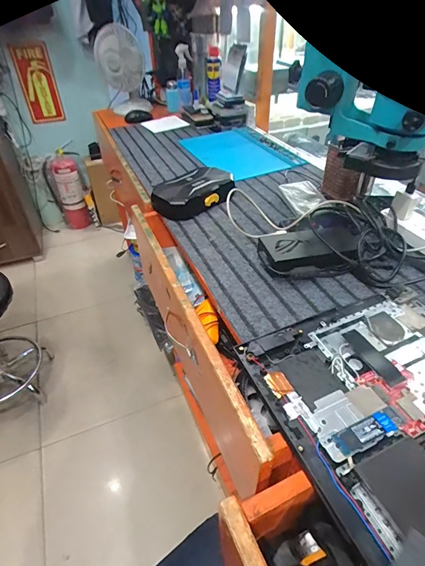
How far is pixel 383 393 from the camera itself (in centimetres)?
38.4

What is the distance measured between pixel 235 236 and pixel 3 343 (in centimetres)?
117.3

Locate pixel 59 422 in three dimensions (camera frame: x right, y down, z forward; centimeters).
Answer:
(-54.0, 49.2, 119.8)

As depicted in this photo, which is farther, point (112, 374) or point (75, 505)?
point (112, 374)

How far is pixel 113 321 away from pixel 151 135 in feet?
2.577

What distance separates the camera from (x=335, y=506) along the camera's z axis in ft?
1.024

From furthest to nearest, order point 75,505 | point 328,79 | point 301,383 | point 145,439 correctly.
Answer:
1. point 145,439
2. point 75,505
3. point 328,79
4. point 301,383

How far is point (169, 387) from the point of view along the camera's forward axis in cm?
128.7

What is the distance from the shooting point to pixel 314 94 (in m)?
0.537

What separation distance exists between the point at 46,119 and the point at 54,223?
653mm

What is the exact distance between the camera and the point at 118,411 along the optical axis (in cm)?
122.8

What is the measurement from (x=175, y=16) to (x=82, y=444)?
156.2cm

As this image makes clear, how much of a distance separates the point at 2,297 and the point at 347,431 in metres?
1.052

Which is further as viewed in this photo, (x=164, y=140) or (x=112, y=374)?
(x=112, y=374)

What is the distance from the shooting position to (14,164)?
1.722 meters

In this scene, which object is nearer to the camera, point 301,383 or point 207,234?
point 301,383

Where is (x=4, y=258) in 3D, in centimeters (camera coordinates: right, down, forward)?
(-115.7, -13.6, 189.5)

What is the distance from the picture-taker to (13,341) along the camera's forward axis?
1382 millimetres

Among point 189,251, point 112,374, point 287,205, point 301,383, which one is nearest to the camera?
point 301,383

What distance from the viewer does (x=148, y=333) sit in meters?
1.396

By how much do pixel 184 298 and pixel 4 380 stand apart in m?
1.080

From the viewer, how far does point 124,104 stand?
133.8 centimetres

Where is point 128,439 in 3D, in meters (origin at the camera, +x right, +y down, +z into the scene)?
(-0.290, 0.542, 1.178)
